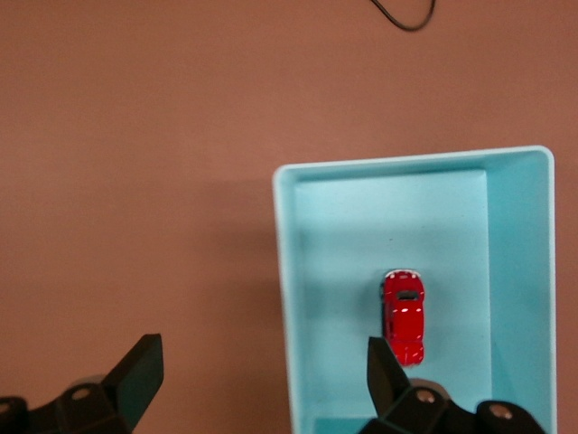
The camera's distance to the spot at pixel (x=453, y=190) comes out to 16 in.
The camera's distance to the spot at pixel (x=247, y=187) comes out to 16 in.
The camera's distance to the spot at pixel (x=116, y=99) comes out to 17 in.
